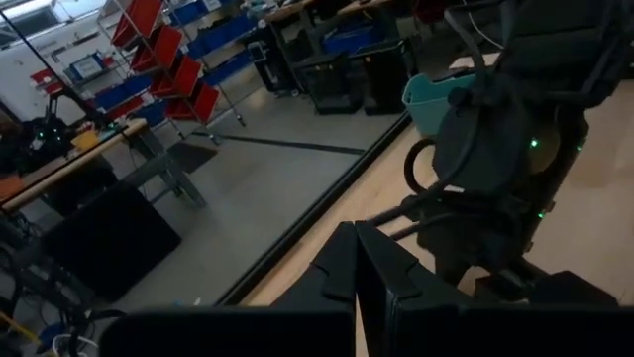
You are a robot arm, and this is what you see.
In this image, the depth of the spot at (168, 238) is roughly 2.32 meters.
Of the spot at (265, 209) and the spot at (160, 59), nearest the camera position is the spot at (265, 209).
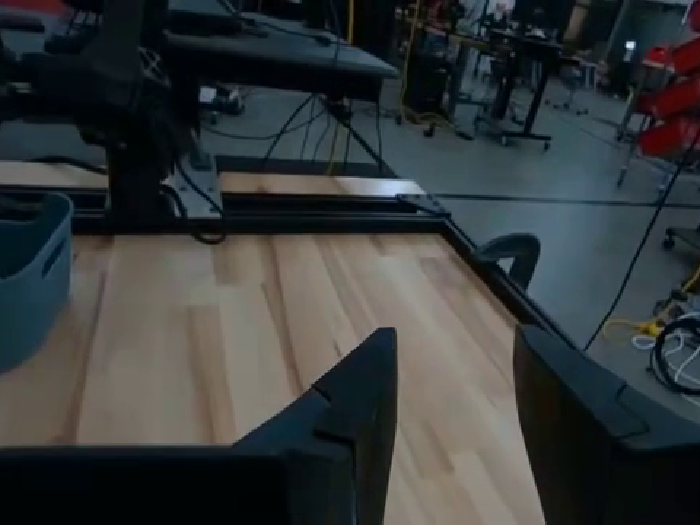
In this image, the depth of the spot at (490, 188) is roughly 3.23 meters.
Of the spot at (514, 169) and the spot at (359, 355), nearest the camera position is the spot at (359, 355).
